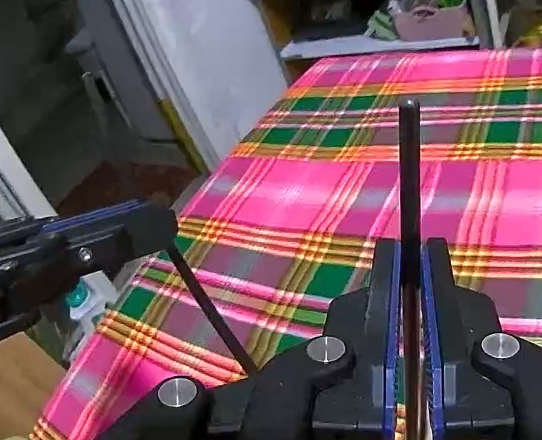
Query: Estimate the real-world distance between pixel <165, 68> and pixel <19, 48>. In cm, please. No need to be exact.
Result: 207 centimeters or so.
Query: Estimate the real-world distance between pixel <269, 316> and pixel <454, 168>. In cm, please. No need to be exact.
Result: 22 centimeters or so.
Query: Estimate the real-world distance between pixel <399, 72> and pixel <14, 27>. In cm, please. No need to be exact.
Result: 302 centimeters or so.
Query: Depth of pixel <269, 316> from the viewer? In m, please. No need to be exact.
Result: About 0.41 meters from the camera.
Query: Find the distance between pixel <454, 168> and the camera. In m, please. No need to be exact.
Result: The depth is 0.44 meters.
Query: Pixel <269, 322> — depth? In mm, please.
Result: Approximately 405 millimeters.
